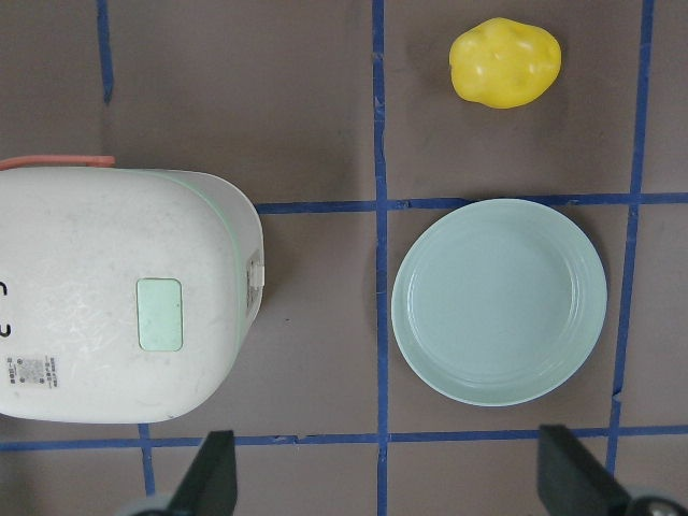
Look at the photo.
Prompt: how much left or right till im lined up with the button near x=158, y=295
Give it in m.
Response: Approximately 0.124m to the left.

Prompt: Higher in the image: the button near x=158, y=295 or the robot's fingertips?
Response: The button near x=158, y=295 is higher in the image.

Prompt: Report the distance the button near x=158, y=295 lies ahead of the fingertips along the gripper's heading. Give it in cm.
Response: Looks like 13.7cm.

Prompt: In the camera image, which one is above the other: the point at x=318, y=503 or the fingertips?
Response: In the camera image, the fingertips are above the point at x=318, y=503.

